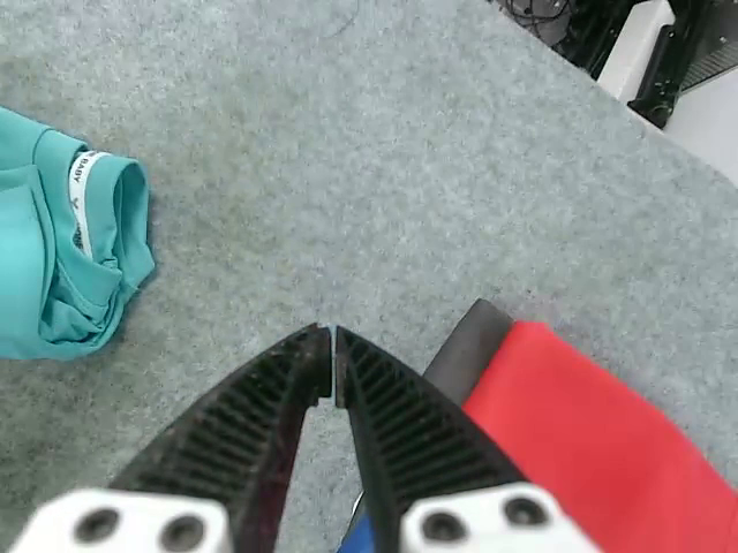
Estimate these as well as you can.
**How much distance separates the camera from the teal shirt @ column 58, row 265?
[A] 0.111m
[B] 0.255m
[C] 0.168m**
B

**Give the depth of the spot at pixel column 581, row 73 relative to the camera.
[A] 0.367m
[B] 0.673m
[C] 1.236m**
A

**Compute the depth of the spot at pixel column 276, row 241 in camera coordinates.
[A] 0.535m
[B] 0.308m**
B

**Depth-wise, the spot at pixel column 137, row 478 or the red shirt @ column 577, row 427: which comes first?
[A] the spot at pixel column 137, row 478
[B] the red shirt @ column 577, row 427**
A

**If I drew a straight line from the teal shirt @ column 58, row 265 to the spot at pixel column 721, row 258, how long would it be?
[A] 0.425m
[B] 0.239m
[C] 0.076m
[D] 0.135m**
A

